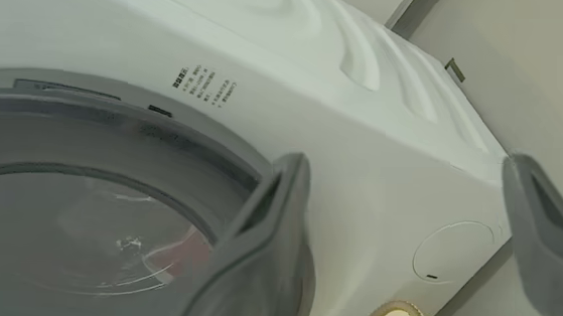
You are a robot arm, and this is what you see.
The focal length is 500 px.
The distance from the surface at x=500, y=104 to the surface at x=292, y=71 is 0.409 m.
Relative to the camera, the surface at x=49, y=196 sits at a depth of 0.535 m.
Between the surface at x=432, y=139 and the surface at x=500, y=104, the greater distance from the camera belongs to the surface at x=500, y=104.
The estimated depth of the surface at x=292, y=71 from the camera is 0.434 m.
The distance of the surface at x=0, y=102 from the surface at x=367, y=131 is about 0.277 m.
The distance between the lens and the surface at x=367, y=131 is 0.449 m.
